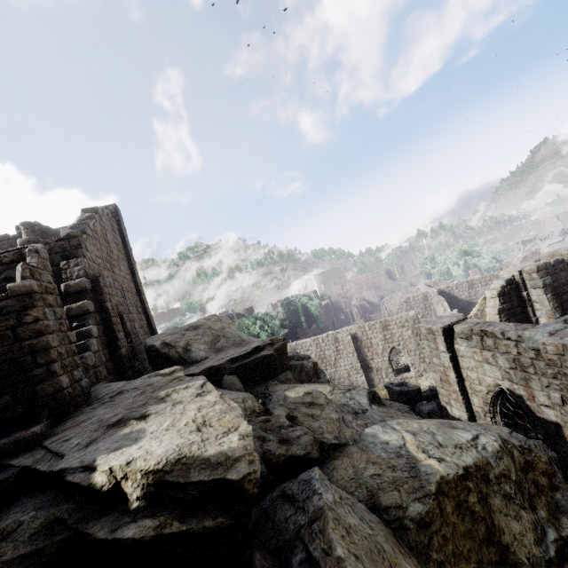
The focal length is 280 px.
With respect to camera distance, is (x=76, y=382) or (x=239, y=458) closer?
(x=239, y=458)

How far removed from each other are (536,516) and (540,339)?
4166 mm

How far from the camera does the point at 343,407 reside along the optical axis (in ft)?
23.4

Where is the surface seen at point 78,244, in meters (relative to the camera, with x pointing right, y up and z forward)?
(-8.51, 1.64, 11.76)

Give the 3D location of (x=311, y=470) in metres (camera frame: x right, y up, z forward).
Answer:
(0.41, -2.85, 4.33)

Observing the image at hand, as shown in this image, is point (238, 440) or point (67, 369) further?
point (67, 369)

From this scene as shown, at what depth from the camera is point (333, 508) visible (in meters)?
3.57

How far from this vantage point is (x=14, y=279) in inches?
279

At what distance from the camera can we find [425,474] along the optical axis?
4.67 metres

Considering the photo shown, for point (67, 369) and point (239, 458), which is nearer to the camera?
point (239, 458)

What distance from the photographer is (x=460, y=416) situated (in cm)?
1101

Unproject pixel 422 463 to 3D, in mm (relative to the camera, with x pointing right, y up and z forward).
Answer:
(2409, -3137, 4957)

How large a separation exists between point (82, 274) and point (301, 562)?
11.8m

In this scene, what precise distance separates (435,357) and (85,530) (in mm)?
11652

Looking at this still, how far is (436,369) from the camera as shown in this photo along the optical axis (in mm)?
11594

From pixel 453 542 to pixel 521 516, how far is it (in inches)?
69.8

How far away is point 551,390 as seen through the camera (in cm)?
771

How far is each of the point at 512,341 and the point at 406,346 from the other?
801 inches

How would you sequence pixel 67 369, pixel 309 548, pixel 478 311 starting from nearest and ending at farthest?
pixel 309 548
pixel 67 369
pixel 478 311

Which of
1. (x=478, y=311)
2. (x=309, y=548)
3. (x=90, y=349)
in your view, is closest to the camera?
(x=309, y=548)

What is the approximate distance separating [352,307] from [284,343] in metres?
61.8

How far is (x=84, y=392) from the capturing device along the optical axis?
23.8 ft

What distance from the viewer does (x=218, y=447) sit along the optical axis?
12.0 ft
